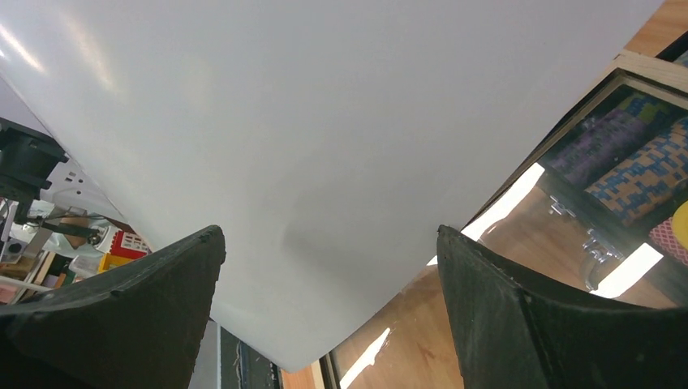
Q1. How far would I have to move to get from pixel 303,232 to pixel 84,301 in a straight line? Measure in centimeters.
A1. 11.5

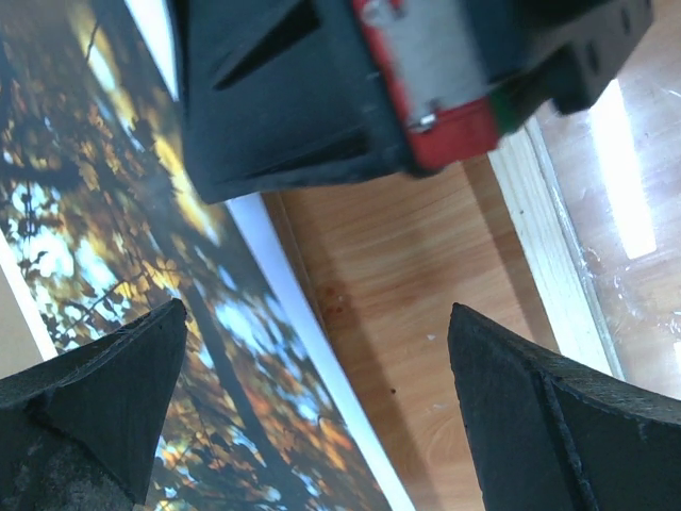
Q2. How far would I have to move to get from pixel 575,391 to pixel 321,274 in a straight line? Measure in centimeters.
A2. 17.1

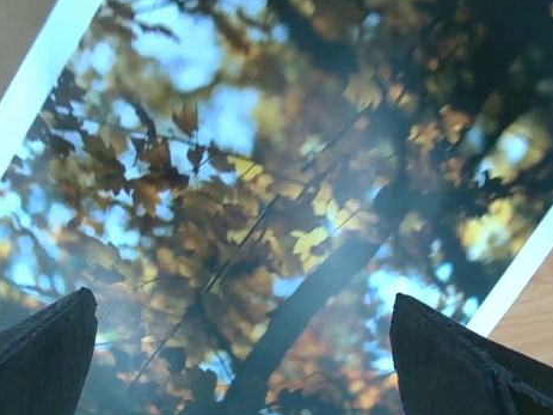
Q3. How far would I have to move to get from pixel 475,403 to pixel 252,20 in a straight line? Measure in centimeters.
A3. 21.0

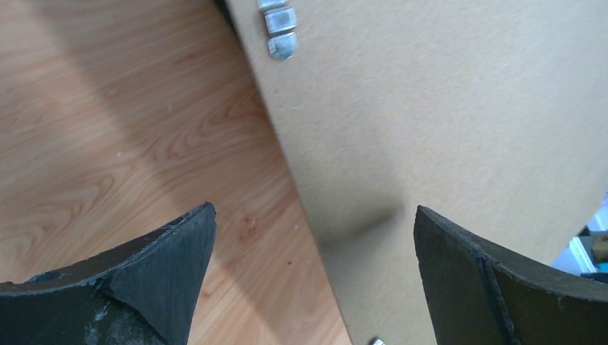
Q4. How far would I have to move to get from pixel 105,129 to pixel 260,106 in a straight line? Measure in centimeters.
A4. 15.7

